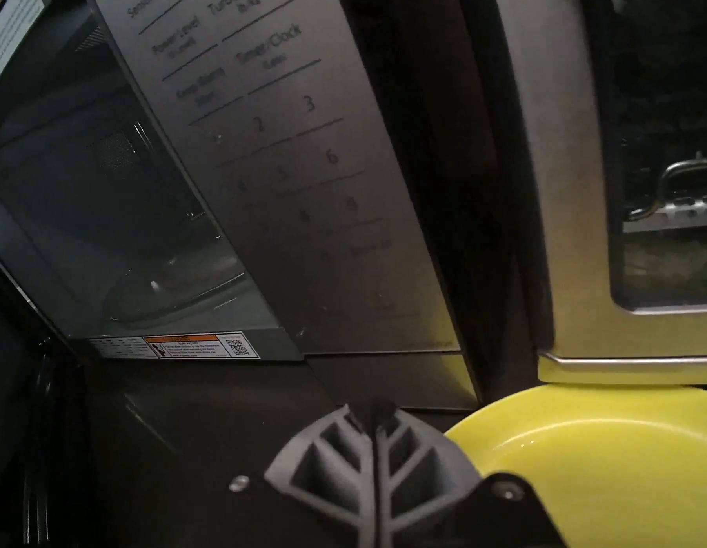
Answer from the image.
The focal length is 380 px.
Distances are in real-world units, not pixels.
### So how far is point (544,20) from point (428,214)?
6.4 cm

### From the camera's point of view, how much farther is point (305,392) than point (501,5)?
17.2 cm

### Which object has the greater depth, point (428,214) or point (322,45)?
point (428,214)

### What's the camera's distance to point (101,233)?
49.0 cm

### Does point (544,20) fall at a range of less than 5 cm from the camera? Return a boolean.
false

### distance from camera to point (253,324)?
27.2 cm

